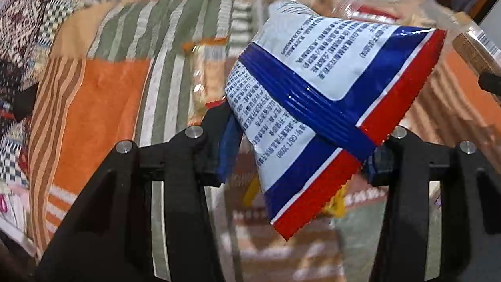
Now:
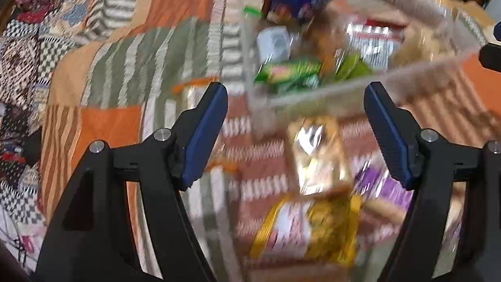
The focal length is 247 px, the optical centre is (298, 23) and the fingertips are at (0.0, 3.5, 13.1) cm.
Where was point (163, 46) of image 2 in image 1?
[178, 9]
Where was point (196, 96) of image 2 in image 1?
[206, 53]
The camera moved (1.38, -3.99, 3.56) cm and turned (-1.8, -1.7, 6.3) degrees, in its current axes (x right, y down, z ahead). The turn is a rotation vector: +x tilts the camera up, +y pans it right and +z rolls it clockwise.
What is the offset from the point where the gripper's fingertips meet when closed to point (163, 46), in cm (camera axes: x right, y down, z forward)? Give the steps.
Same point in image 1: (178, 9)
Lens distortion: too large to triangulate
Estimated depth ≈ 27.5 cm
Right of the camera ≈ -16.8 cm
Down from the camera ≈ 2.9 cm
From the fingertips = (right, down, depth) − fingertips = (-16.8, 2.9, 27.5) − (0.0, 3.5, 13.1) = (-16.8, -0.6, 14.4) cm
Would the fingertips close on that exact spot? no
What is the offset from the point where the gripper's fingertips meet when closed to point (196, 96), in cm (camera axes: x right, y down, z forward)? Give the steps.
Same point in image 1: (206, 53)
Lens distortion: too large to triangulate
Estimated depth ≈ 23.2 cm
Right of the camera ≈ -10.5 cm
Down from the camera ≈ 7.6 cm
From the fingertips = (right, down, depth) − fingertips = (-10.5, 7.6, 23.2) − (0.0, 3.5, 13.1) = (-10.5, 4.1, 10.1) cm
Would the fingertips close on that exact spot? no
